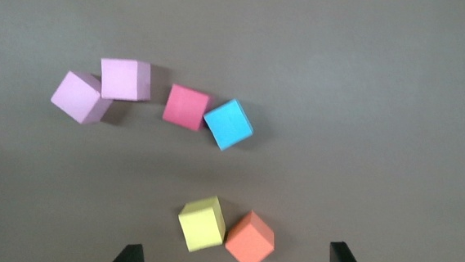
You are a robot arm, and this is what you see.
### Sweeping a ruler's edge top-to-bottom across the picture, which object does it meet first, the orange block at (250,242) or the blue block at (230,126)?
the blue block

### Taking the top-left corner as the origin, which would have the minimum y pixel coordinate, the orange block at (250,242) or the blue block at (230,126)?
the blue block

